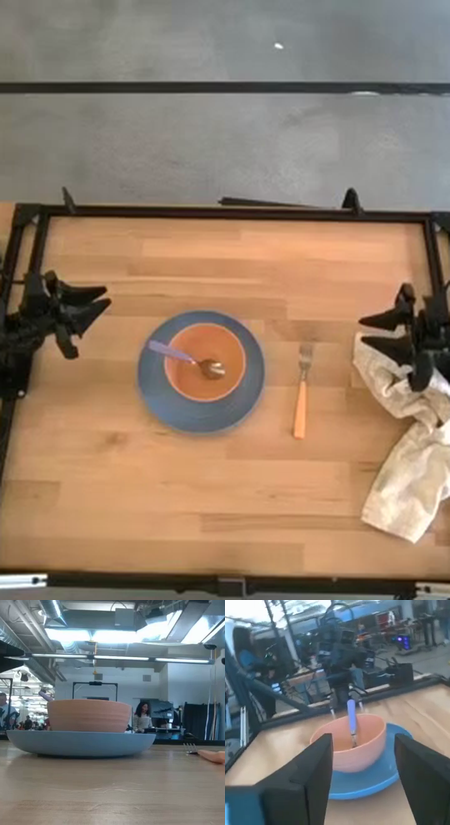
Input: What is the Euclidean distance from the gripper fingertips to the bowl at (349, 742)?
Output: about 0.35 m
